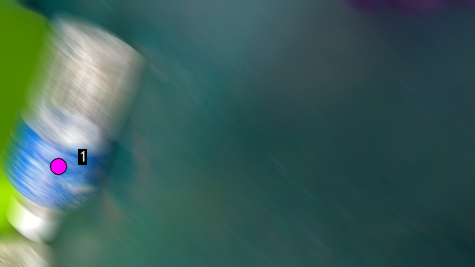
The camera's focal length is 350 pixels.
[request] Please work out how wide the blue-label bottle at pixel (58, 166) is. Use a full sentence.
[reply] The blue-label bottle at pixel (58, 166) measures 6.1 cm across.
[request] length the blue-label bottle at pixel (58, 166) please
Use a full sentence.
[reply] The physical length of the blue-label bottle at pixel (58, 166) comes to roughly 16.5 cm.
